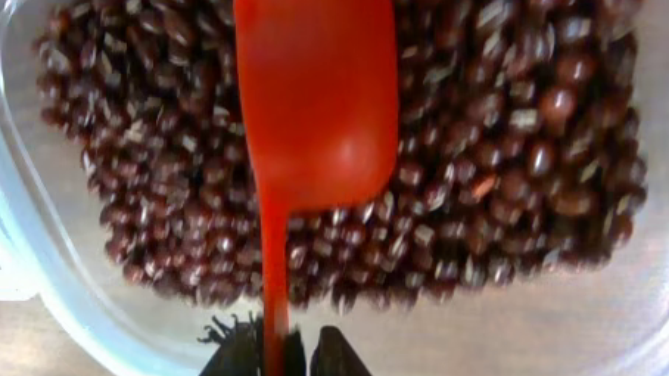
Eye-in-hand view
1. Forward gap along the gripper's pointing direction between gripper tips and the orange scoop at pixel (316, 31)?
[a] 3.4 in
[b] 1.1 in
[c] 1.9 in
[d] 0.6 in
[d]
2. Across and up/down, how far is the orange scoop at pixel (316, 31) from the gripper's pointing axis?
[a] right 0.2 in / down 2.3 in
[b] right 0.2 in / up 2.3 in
[b]
